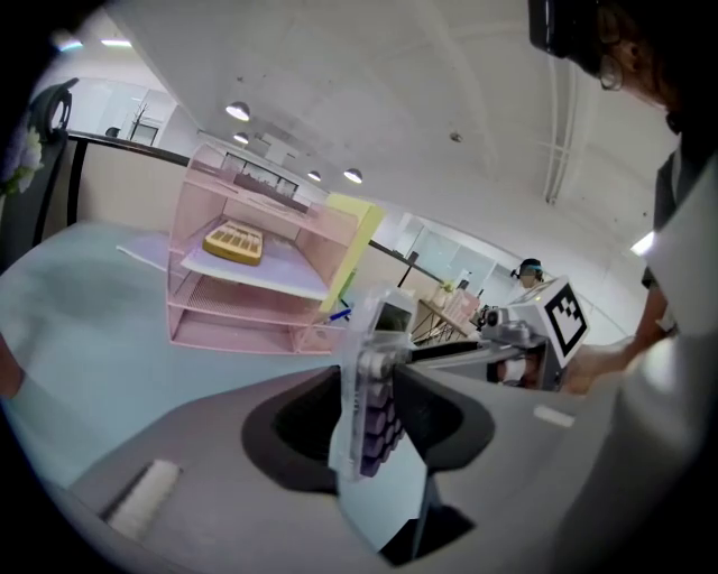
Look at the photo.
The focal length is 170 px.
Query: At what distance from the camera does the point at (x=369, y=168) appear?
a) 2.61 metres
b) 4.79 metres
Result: b) 4.79 metres
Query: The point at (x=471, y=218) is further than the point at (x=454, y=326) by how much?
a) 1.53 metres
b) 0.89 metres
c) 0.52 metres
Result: a) 1.53 metres
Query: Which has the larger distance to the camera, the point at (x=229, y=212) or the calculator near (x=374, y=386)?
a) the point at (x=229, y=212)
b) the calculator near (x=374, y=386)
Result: a) the point at (x=229, y=212)
